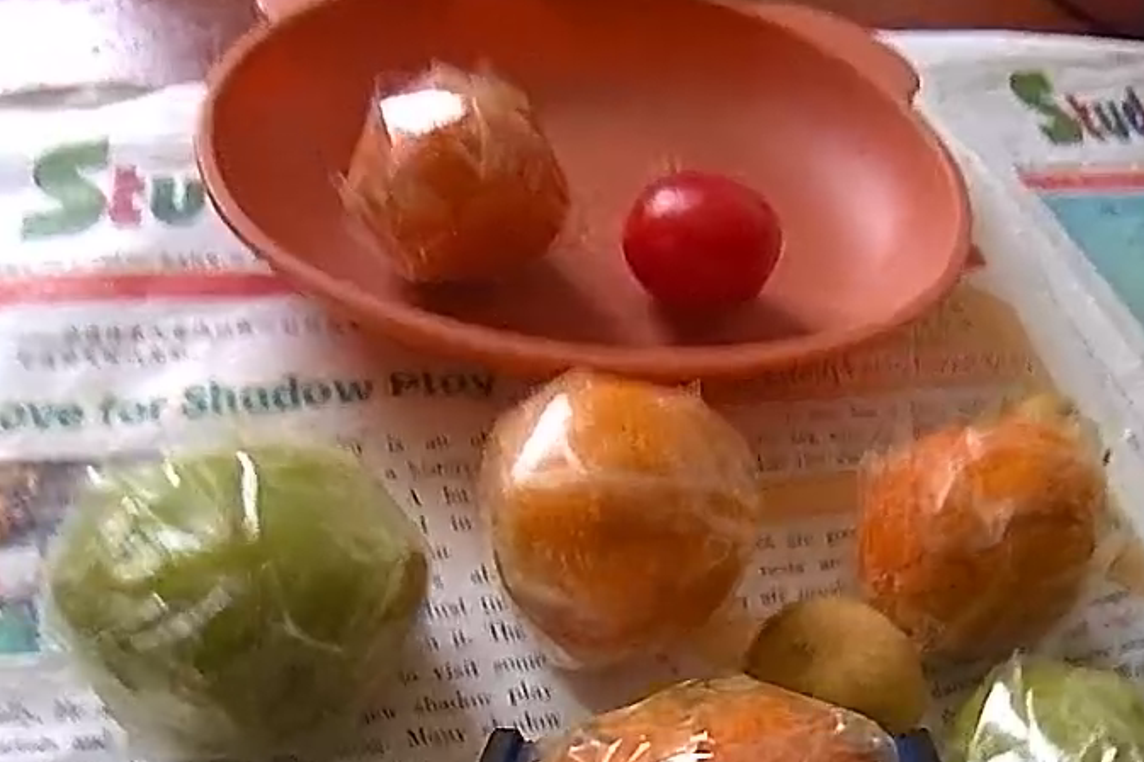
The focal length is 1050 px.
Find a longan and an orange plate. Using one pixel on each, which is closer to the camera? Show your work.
Longan: pixel (837, 653), depth ≈ 14.5 cm
Orange plate: pixel (842, 106), depth ≈ 23.4 cm
Comparison: 14.5 < 23.4
Closer to the camera: longan
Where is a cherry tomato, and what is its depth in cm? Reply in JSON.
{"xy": [699, 240], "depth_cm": 18.9}
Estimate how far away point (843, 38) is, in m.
0.244
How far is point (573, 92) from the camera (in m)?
0.236
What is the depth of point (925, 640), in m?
0.157
